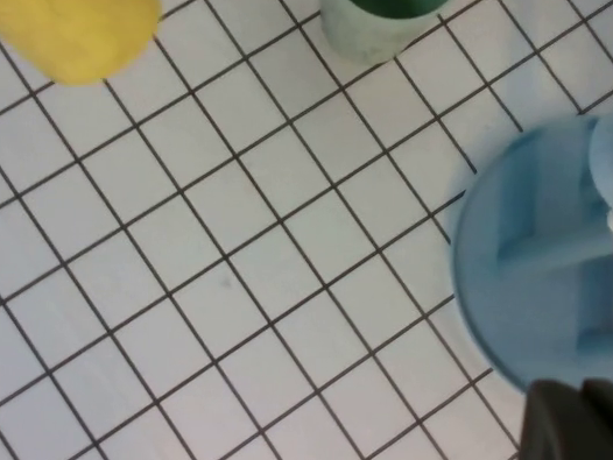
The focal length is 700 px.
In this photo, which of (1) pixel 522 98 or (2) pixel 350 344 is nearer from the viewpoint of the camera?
(2) pixel 350 344

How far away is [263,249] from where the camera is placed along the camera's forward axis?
426 millimetres

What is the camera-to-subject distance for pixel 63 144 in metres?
0.424

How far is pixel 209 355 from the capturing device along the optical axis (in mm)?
413

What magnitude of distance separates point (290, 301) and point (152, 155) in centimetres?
12.2

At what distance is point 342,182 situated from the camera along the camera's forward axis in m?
0.438

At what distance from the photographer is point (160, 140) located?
431 mm

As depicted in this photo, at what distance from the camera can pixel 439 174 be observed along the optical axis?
44.6cm

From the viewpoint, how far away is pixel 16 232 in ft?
1.357

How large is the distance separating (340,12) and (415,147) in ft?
0.346

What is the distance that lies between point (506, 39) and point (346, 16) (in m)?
0.139

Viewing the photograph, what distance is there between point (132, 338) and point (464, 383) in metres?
0.199

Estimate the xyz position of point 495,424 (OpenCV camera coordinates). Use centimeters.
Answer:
(11.3, 11.6, 42.4)

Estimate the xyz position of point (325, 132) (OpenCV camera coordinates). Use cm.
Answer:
(1.2, -6.1, 44.2)

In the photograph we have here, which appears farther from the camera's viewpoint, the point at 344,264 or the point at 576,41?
the point at 576,41

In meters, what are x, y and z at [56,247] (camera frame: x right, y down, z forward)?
(-0.147, 0.010, 0.415)

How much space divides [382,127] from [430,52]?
0.059 meters

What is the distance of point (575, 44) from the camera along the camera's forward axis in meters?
0.471

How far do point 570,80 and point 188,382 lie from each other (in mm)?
308

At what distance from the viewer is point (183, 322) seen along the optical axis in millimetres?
414
